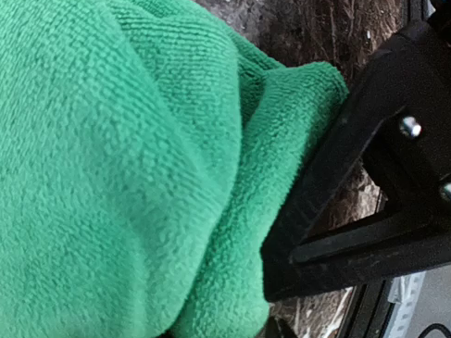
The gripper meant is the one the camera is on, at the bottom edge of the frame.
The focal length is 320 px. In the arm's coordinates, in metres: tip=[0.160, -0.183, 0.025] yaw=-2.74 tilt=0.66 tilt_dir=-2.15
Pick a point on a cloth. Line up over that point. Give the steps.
Cloth: at (117, 144)
Where the gripper would land: (218, 335)
Offset right in the picture ≈ -0.030 m
Offset up in the picture ≈ 0.060 m
Picture right, in the arm's axes = (cos(yaw), sin(yaw)) = (cos(-2.74), sin(-2.74)) = (-0.920, -0.391)
Picture up, in the arm's axes = (-sin(yaw), cos(yaw)) = (0.391, -0.920)
Move = offset right · picture right + offset up · picture up = -0.030 · (-0.920, -0.391) + 0.060 · (0.391, -0.920) = (0.051, -0.043) m
New position = tip + move = (0.160, -0.183) + (0.051, -0.043) = (0.211, -0.226) m
Distance to move = √(0.051² + (-0.043)²) = 0.067 m
Lined up before moving (within 0.02 m)? 0.067 ≥ 0.02, so no
